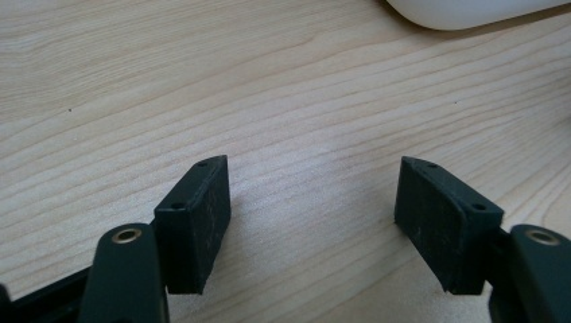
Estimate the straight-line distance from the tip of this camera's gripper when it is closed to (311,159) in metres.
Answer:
0.009

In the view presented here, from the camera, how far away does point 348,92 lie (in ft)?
0.448

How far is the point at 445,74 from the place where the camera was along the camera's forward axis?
142mm

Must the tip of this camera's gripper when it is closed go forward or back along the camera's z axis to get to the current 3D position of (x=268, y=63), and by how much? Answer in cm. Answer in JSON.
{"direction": "forward", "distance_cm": 3.3}

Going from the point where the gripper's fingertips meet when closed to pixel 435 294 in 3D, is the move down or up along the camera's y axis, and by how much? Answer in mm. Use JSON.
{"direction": "down", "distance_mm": 36}

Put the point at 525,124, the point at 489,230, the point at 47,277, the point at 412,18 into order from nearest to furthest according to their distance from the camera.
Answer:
the point at 489,230 < the point at 47,277 < the point at 525,124 < the point at 412,18

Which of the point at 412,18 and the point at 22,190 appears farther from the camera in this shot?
the point at 412,18

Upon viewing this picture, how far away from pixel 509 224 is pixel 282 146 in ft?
0.293

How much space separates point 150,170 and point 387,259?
9.4 centimetres

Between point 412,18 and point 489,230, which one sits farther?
point 412,18

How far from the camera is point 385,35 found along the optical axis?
157 millimetres

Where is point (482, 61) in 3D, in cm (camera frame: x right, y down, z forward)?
(10.1, -5.1, 14.8)

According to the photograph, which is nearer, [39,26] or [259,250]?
[259,250]

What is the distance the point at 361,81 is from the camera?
140 millimetres

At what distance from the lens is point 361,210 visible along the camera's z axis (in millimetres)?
107

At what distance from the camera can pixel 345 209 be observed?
0.107 metres

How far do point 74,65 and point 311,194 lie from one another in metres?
0.135

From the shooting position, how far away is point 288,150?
0.120 meters

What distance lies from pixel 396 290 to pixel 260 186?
5.8cm

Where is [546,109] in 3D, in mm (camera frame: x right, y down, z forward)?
(119, -24, 132)

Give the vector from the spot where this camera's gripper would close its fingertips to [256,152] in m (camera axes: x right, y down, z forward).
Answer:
(-0.022, -0.010, 0.007)

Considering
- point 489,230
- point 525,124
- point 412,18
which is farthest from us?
point 412,18

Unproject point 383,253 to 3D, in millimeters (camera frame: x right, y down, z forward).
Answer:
(34, 32, 99)

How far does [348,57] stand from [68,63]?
14.1 centimetres

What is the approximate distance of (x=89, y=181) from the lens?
0.113 metres

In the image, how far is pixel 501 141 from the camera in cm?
12.3
